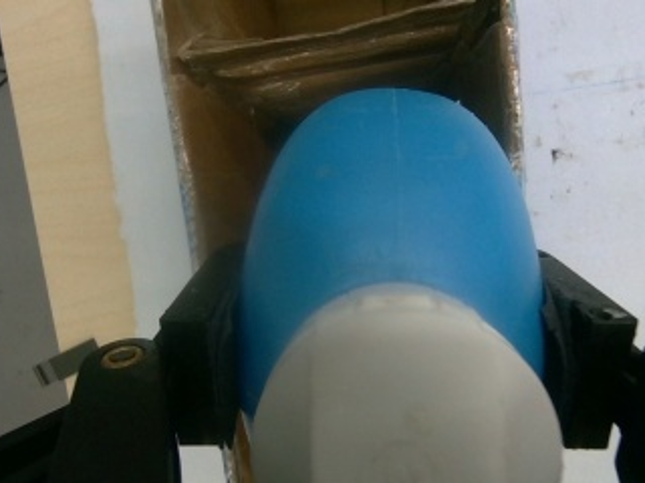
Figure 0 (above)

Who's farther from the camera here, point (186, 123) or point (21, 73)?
point (21, 73)

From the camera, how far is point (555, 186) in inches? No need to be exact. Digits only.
11

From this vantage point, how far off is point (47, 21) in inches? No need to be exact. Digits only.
13

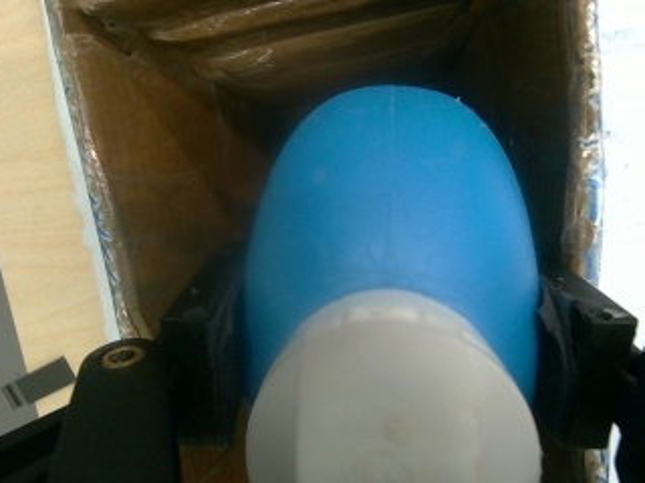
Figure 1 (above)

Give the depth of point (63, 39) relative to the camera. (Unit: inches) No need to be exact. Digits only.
4

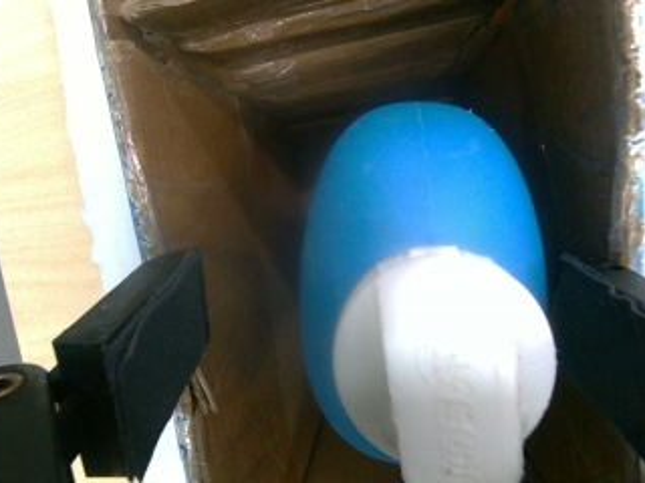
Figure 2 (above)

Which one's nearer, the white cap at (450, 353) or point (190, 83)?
white cap at (450, 353)

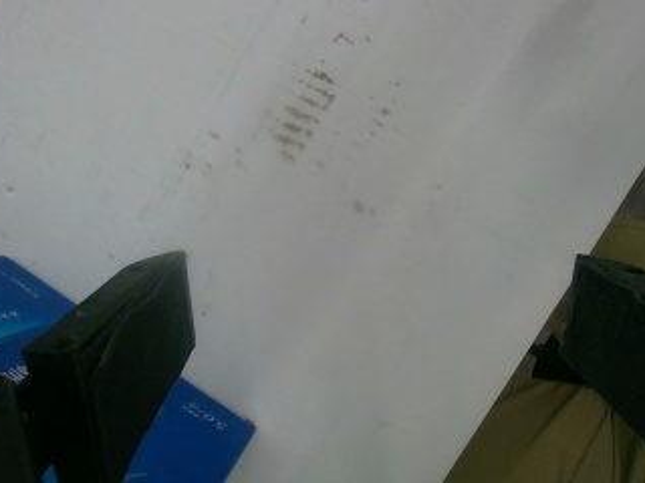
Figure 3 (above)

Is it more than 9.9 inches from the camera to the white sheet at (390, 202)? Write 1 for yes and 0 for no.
1

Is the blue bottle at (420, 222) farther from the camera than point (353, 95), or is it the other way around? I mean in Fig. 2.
point (353, 95)

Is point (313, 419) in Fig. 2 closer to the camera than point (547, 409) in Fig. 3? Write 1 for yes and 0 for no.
1

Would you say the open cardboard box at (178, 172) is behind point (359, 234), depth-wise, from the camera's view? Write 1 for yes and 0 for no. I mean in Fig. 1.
1

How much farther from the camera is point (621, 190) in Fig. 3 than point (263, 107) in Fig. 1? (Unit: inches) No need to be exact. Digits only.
4

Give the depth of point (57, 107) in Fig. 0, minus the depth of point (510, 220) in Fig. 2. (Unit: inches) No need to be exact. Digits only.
10

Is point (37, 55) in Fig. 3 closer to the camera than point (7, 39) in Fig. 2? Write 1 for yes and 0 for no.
0

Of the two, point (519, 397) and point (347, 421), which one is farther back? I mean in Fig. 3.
point (519, 397)

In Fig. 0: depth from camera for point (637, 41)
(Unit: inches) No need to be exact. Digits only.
10

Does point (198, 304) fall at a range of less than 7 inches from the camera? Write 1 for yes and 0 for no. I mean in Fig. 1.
1

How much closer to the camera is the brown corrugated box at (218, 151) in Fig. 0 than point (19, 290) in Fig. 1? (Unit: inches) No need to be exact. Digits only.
6

